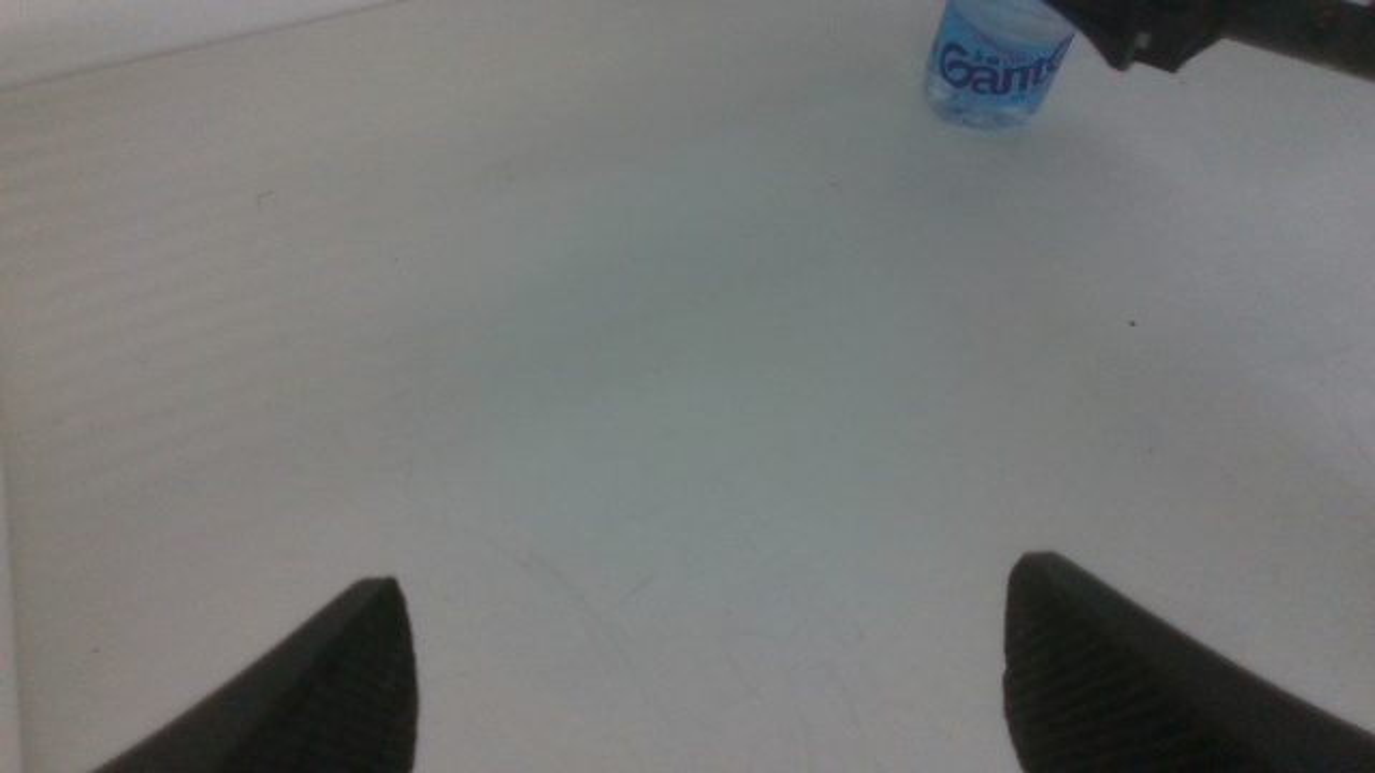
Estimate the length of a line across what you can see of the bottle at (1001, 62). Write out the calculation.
Physical size ≈ 6.1 cm
Edges: (936, 41), (1052, 80)
Size in pixels = sqrt((1052 - 936)^2 + (80 - 41)^2) = 122 px
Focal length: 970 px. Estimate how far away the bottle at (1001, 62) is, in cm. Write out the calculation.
Distance = focal length * physical size / size in pixels = 970 * 6.1 / 122 = 48.5 cm
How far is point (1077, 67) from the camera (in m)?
0.599
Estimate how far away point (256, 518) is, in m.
0.394
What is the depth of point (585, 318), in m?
0.465
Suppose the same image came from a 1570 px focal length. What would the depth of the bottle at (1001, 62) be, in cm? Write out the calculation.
Distance = focal length * physical size / size in pixels = 1570 * 6.1 / 122 = 78.5 cm
